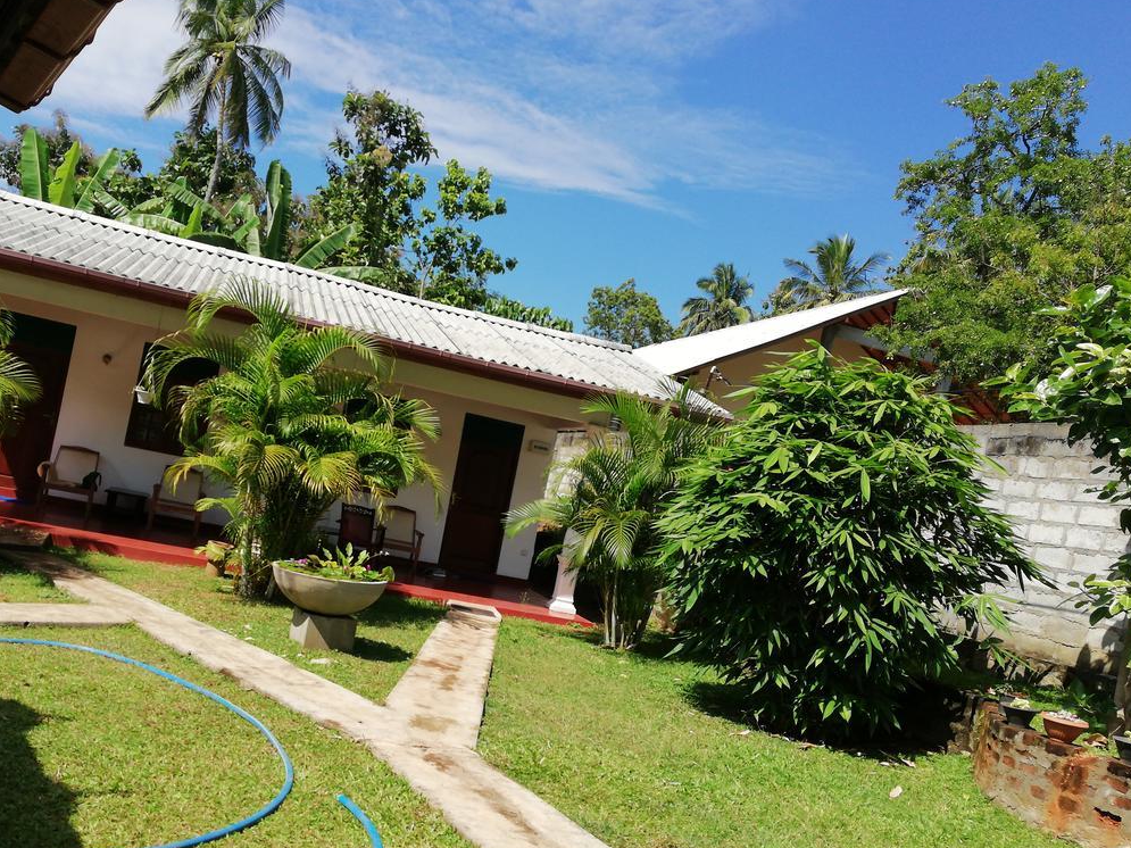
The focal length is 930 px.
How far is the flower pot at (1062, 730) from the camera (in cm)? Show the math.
Edges: (1042, 719), (1088, 728)
True size ≈ 31.0 cm
Size in the image = sqrt((1088 - 1042)^2 + (728 - 719)^2) = 47 px
Depth = focal length * true size / size in the image = 930 * 31.0 / 47 = 613.4 cm
